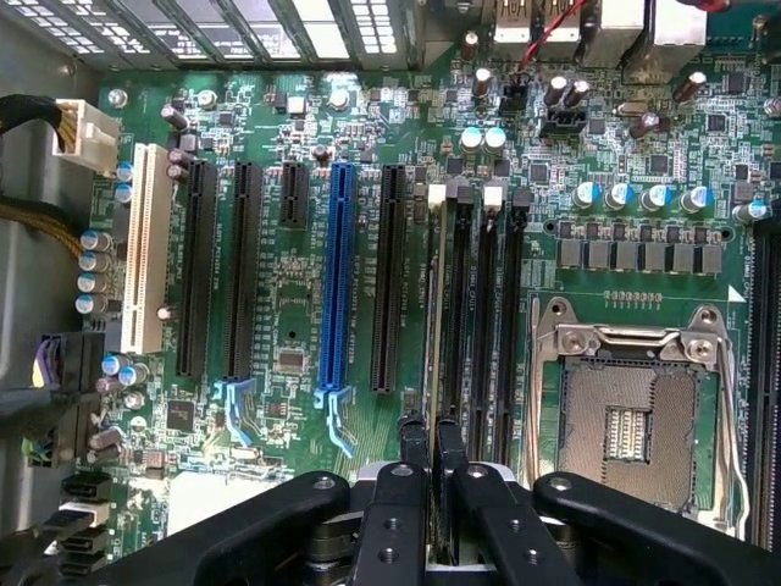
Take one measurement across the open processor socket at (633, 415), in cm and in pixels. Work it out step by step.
Physical size ~ 7.7 cm
Endpoints: (527, 409), (736, 421)
Size in pixels = sqrt((736 - 527)**2 + (421 - 409)**2) = 209 px
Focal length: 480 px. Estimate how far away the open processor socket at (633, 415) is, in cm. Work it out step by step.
Distance = focal length * physical size / size in pixels = 480 * 7.7 / 209 = 17.7 cm
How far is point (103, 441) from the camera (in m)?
0.20
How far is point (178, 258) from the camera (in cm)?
20.6
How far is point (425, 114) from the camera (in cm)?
19.7
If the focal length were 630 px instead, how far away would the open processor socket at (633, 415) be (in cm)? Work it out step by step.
Distance = focal length * physical size / size in pixels = 630 * 7.7 / 209 = 23.2 cm
